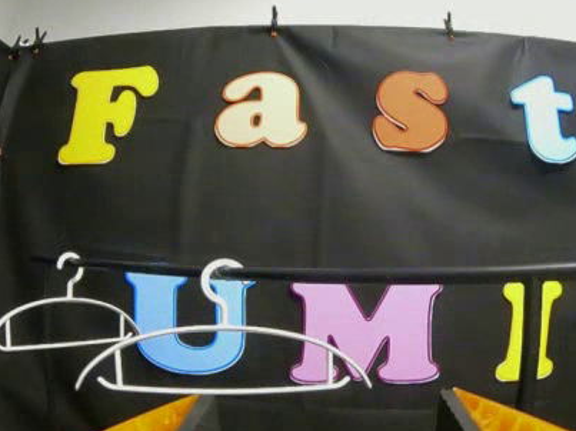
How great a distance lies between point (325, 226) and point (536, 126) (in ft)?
2.039

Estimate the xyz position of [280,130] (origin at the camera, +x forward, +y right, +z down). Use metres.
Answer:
(1.101, -0.019, -0.235)

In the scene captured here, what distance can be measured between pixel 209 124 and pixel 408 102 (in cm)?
50.5

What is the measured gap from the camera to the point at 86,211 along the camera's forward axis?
3.563 feet

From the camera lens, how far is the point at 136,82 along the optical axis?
1151 mm

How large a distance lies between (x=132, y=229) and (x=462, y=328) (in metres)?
0.824

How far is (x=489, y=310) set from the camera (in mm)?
969

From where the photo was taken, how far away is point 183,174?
1.088 meters

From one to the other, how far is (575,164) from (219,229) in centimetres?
91.0

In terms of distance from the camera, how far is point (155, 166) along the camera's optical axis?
3.602ft

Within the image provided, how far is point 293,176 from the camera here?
107.2cm

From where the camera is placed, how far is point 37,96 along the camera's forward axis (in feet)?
3.797

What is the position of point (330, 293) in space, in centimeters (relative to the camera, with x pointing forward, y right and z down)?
(100.8, 9.4, 19.8)

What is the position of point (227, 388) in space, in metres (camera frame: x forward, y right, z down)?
(0.974, -0.142, 0.450)

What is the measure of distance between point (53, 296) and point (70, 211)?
0.825ft

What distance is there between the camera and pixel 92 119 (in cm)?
113.3

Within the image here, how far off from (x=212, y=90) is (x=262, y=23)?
1.031 feet

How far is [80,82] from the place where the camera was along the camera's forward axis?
116.1cm
